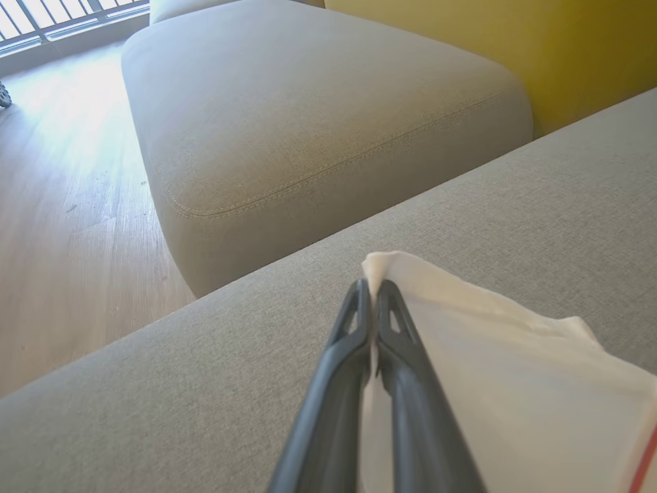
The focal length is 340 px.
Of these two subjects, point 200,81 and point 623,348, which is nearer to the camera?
point 623,348

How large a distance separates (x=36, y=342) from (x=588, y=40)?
111.1 cm

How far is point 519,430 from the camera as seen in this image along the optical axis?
5.08 inches

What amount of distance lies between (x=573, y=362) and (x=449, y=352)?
0.183 ft

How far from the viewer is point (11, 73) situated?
2.32 metres

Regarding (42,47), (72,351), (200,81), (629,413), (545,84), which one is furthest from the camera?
(42,47)

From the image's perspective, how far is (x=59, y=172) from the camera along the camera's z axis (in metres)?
1.21

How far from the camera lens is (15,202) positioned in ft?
3.72

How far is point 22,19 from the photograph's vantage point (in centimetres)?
223.2

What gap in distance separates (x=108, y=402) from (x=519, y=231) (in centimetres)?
27.6

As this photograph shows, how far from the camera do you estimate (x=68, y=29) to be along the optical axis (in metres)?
2.33

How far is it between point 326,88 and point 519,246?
38.4 cm

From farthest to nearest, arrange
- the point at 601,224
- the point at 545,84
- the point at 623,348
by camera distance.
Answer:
the point at 545,84
the point at 601,224
the point at 623,348

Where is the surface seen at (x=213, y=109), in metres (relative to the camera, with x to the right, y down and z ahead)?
(-0.165, -0.198, 0.498)

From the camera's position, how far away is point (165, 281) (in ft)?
2.53

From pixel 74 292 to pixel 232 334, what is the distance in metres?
0.77

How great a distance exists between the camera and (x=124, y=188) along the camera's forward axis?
1.06 meters

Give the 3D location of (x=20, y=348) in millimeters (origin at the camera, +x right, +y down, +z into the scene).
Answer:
(-621, 207, 731)

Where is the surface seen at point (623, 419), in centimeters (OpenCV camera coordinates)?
(11.9, 7.1, 12.1)

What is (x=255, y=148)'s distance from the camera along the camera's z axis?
41.9 cm

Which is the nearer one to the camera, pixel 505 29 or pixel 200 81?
pixel 505 29

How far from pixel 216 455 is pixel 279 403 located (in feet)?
0.12

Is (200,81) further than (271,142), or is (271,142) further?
(200,81)
